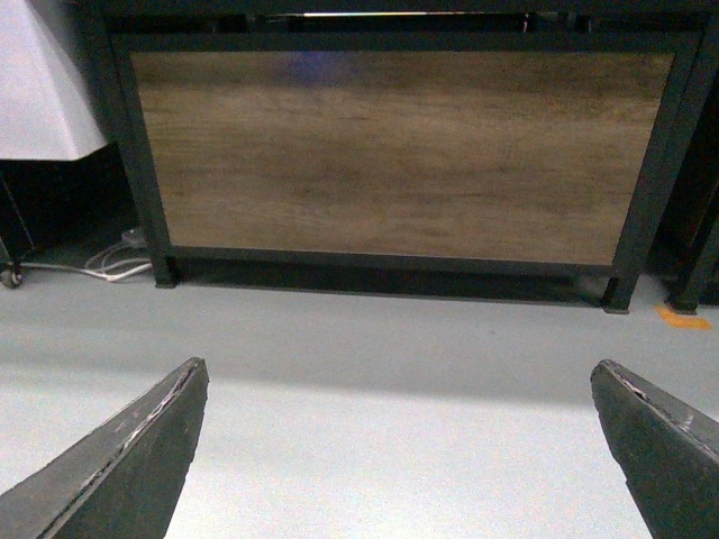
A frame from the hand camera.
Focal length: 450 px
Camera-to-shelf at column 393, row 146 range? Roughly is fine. 86 cm
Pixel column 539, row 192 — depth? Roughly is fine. 87 cm
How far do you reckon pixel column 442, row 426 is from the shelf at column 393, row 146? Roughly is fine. 51 cm
